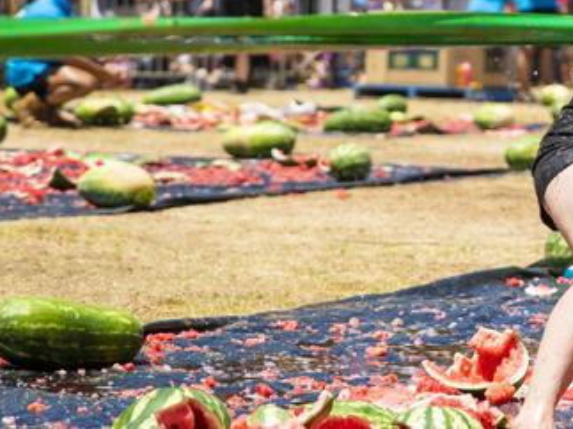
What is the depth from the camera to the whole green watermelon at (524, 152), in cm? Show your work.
Edges: (503, 152), (537, 152)
Real size across the view ≈ 26.8 cm
Apparent size = 537 - 503 = 34 px
Focal length ≈ 1750 px
Depth = focal length · real size / apparent size = 1750 · 26.8 / 34 = 1379.4 cm
